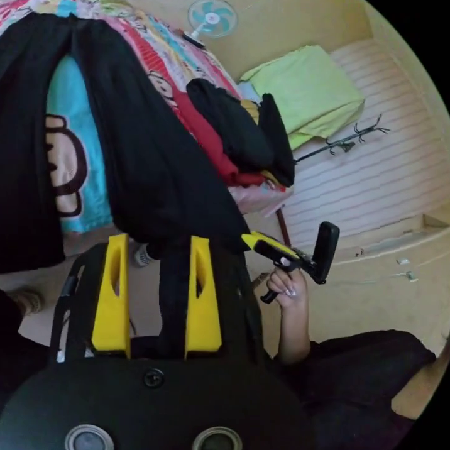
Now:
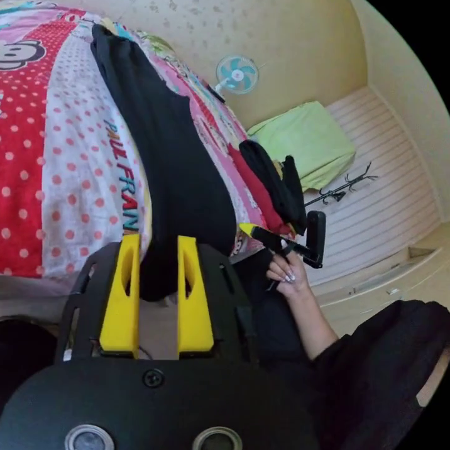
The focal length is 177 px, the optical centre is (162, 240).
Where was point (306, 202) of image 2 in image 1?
[307, 152]
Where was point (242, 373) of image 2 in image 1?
on the gripper
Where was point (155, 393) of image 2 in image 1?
on the gripper
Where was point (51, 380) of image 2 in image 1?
on the gripper
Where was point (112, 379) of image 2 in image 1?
on the gripper
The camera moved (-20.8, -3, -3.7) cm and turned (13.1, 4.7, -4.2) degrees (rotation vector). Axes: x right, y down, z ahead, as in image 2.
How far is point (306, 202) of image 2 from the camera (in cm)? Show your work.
Match in image 1: (307, 152)
Lens distortion: too large to triangulate
Depth ≈ 179.6 cm
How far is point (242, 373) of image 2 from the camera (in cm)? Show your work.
Match in image 1: it moves with the camera, so can't triangulate
Depth ≈ 4.5 cm
